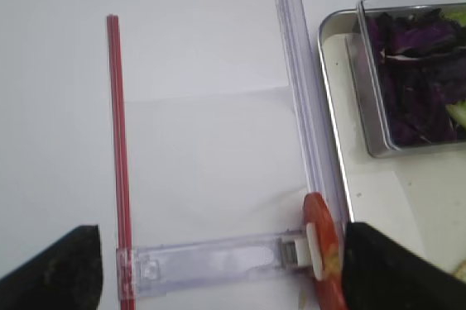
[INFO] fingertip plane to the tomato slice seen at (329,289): 0.127 m
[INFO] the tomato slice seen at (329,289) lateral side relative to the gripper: right
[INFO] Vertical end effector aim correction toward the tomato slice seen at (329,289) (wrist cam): down
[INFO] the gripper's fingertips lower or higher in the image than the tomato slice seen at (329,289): higher
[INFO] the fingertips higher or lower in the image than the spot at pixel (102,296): higher
